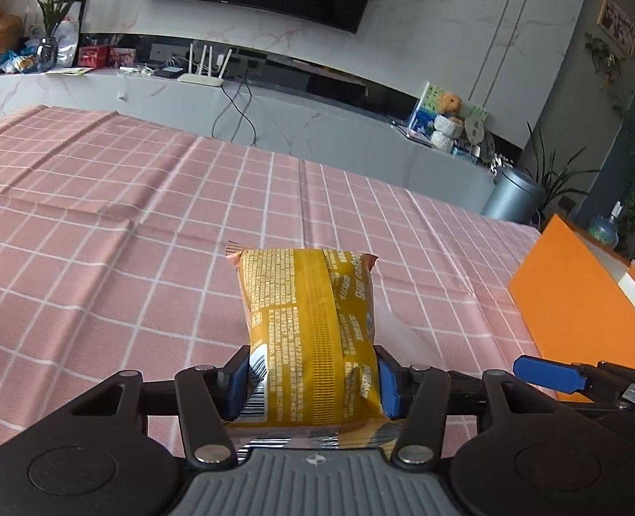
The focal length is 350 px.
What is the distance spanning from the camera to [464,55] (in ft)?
4.714

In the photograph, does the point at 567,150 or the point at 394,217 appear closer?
the point at 394,217

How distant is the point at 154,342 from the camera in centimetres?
19.6

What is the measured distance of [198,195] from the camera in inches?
13.86

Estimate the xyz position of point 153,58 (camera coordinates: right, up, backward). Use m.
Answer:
(-0.808, 1.001, -1.369)

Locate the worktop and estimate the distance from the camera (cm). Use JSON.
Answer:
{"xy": [104, 249], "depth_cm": 24.1}

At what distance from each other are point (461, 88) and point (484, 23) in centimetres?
40.7

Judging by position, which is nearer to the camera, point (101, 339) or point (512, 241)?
point (101, 339)

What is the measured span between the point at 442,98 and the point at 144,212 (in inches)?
64.75

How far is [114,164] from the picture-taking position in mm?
358

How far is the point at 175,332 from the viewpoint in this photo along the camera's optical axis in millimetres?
208

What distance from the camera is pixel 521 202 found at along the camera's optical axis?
142.0 centimetres

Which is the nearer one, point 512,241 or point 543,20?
point 512,241

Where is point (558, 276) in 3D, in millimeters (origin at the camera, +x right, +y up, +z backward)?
(262, -17, -309)

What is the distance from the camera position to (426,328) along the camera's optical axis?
287mm

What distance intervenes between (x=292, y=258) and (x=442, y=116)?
1.689 meters

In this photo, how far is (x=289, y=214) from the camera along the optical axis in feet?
1.222

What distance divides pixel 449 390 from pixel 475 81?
1.911 metres
